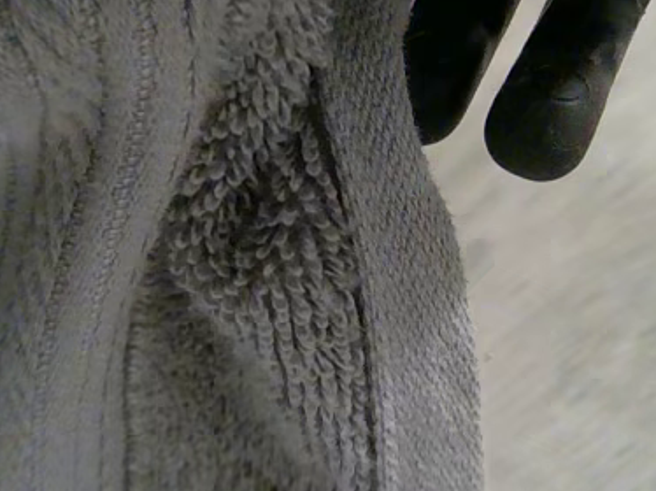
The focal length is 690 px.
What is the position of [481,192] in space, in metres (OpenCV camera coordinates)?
(0.130, -0.046, 0.585)

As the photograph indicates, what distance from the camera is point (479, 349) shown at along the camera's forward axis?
0.58m

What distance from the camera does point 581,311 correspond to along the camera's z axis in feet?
1.83

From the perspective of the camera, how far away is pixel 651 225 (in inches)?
21.43

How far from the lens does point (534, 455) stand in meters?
0.56

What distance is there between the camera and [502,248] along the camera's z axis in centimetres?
57.8

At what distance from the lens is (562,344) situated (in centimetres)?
56.1

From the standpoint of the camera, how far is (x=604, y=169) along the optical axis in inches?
21.84

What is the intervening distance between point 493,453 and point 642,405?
0.394ft

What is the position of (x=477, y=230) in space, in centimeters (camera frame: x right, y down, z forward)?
(12.6, -1.3, 58.4)

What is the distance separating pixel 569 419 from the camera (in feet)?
1.83

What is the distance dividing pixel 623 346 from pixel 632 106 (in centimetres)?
19.0

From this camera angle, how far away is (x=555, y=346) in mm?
563

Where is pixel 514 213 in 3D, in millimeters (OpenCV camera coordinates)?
(155, -28, 576)

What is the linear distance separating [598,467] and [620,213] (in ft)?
0.65
